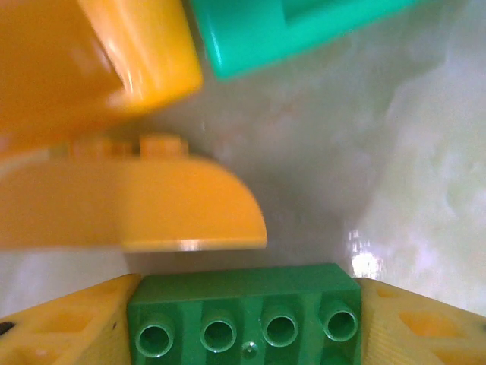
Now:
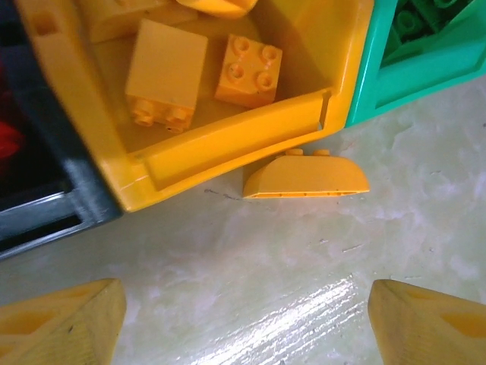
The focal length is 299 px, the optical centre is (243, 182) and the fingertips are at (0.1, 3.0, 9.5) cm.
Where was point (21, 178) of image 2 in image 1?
out of view
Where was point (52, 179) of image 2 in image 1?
out of view
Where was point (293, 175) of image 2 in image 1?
[63, 206]
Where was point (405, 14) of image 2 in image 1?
out of view
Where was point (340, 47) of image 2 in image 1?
out of view
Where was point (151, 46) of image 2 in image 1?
out of view
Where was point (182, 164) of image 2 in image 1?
out of view
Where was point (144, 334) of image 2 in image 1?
out of view
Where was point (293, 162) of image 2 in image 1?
[67, 175]
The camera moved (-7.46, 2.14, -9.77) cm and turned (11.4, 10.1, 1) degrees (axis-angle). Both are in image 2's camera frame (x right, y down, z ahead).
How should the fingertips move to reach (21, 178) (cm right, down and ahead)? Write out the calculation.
Match in image 1: out of view, so can't triangulate
Depth by eye ~ 11.6 cm
Right of the camera = (x - centre x) * depth / focal length = (21 - 243) * 11.6 / 299 = -8.6 cm
Down from the camera = (y - centre y) * depth / focal length = (178 - 182) * 11.6 / 299 = -0.2 cm
Offset = (right, down, depth) - fingertips = (-8.6, -0.2, 11.6) - (0.1, 3.0, 9.5) = (-8.7, -3.2, 2.1) cm
Between the fingers? no
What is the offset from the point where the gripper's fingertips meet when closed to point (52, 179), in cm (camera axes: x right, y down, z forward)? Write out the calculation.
Match in image 1: out of view, so can't triangulate
Depth by eye ~ 11.4 cm
Right of the camera = (x - centre x) * depth / focal length = (52 - 243) * 11.4 / 299 = -7.3 cm
Down from the camera = (y - centre y) * depth / focal length = (179 - 182) * 11.4 / 299 = -0.1 cm
Offset = (right, down, depth) - fingertips = (-7.3, -0.1, 11.4) - (0.1, 3.0, 9.5) = (-7.4, -3.1, 1.9) cm
Between the fingers? no
